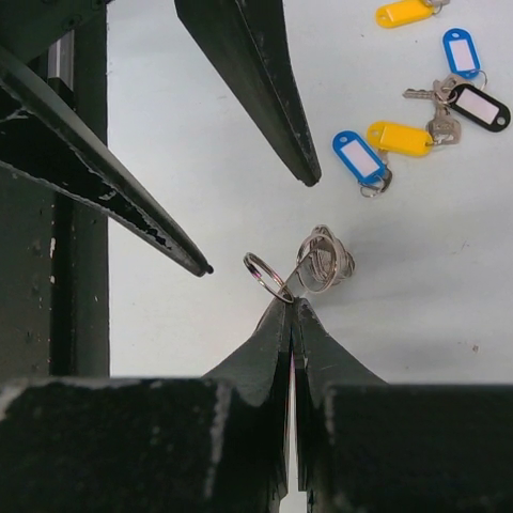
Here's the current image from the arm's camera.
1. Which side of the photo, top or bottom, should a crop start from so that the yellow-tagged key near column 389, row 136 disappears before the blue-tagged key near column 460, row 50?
bottom
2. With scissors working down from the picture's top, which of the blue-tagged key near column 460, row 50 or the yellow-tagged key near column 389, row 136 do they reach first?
the blue-tagged key
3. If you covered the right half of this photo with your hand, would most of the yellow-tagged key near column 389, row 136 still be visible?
no
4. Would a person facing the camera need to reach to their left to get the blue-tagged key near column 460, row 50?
yes
